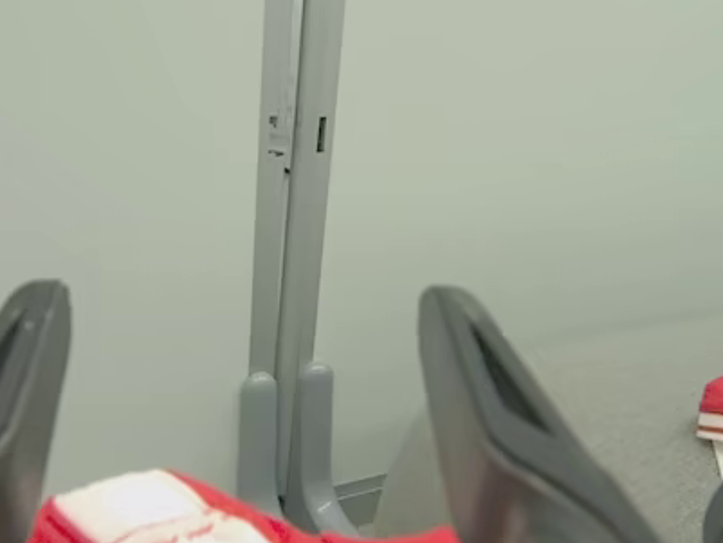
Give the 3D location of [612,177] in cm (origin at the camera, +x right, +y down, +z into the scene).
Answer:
(30.7, -11.4, 116.6)

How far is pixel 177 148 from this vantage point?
2.712 feet

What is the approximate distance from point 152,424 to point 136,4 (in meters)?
0.414

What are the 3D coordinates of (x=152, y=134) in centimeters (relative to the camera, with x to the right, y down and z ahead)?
(-19.2, -12.7, 80.8)

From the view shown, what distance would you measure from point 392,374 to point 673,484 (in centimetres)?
49.4

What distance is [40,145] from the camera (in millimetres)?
750

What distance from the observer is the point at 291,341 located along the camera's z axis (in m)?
0.961

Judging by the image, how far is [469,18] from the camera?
3.191ft

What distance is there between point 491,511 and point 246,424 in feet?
2.894

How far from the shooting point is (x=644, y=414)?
0.668 meters

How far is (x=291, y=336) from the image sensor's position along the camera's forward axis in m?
0.958

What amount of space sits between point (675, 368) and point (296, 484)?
44.3 centimetres

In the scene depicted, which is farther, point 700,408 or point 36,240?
point 36,240

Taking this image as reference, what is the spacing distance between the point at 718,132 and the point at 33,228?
0.911 metres

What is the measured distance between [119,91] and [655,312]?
0.828 meters

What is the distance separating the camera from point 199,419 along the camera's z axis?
924 mm

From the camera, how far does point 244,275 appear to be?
905 mm

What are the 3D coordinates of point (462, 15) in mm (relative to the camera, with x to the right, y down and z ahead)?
(103, -265, 966)

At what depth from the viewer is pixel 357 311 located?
100.3 centimetres
